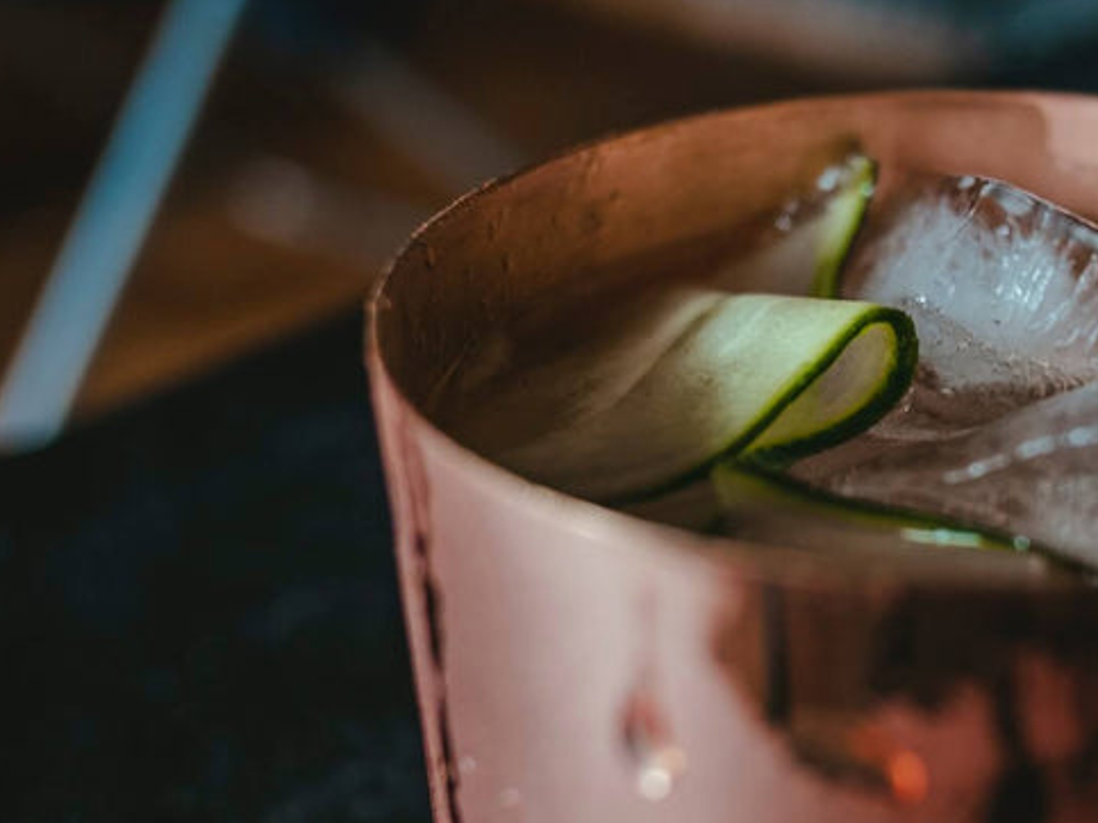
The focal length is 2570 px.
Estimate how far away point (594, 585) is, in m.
0.163
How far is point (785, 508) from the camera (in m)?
0.183
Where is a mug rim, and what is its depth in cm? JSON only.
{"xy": [883, 571], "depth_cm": 15.8}
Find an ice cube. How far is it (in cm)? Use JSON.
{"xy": [1062, 478], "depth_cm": 19.2}
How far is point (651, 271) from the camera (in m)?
0.226
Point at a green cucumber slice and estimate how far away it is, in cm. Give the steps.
Position in the image: (694, 389)
Endpoints: (467, 442), (915, 344)
Size in the image = sqrt((915 - 467)^2 + (442 - 344)^2) = 459 px
True size ≈ 3.6 cm
Depth = focal length * true size / size in the image = 2570 * 3.6 / 459 = 20.2 cm
